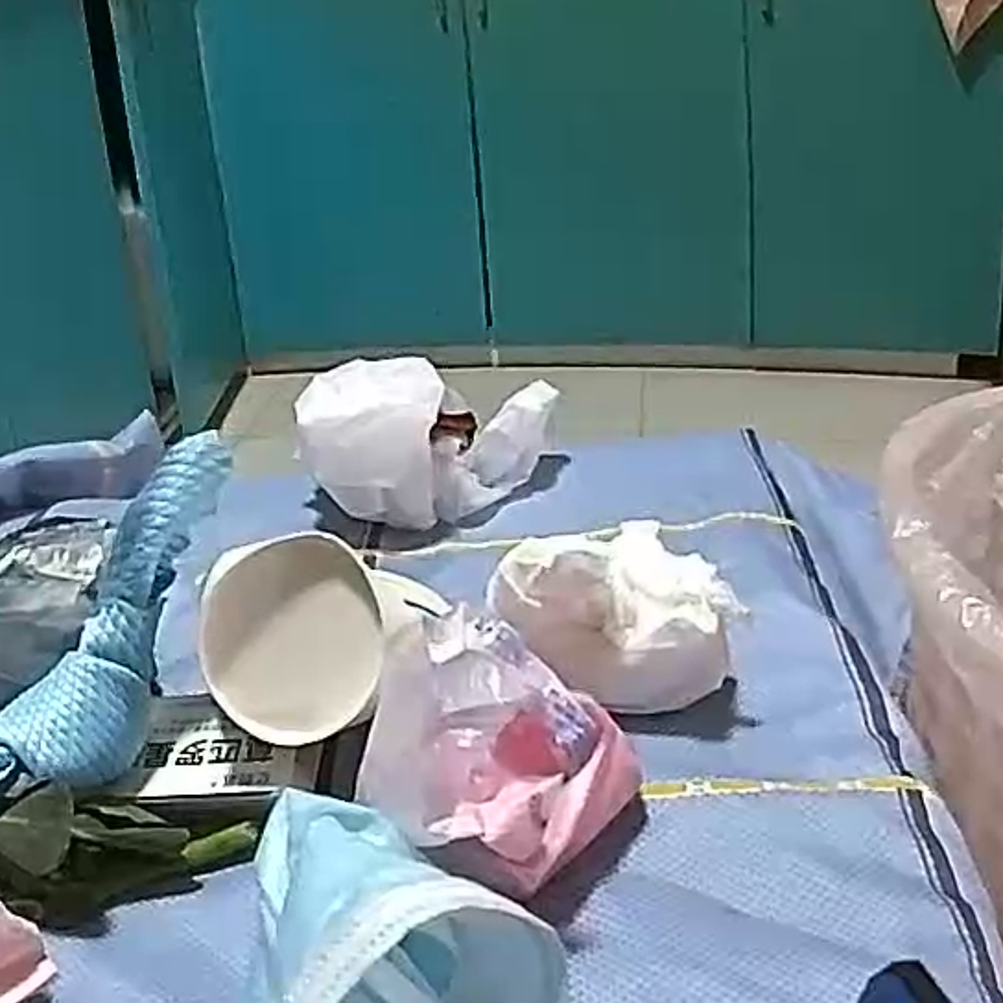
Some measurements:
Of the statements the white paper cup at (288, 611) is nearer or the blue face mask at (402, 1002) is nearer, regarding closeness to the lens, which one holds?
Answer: the blue face mask is nearer
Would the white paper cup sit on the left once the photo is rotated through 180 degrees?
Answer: no
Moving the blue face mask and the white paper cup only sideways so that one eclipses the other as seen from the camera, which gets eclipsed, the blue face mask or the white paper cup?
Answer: the white paper cup
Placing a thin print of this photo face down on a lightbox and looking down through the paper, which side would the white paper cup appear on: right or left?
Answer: right
